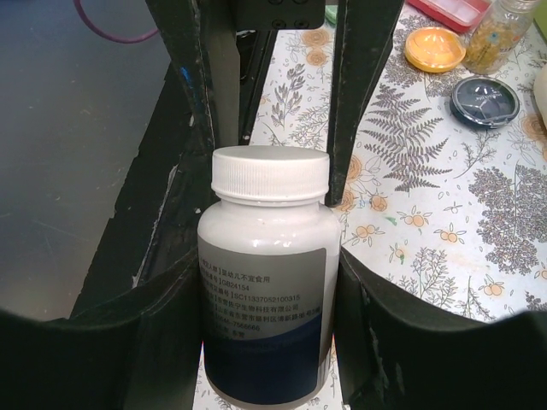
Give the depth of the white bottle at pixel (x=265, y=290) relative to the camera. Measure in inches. approximately 4.0 inches
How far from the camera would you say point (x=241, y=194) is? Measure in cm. approximately 10.1 centimetres
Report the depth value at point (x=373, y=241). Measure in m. approximately 0.343 metres
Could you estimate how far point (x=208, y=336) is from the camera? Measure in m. approximately 0.116 metres
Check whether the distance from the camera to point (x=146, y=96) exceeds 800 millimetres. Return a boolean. false
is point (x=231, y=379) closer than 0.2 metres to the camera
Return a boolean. true
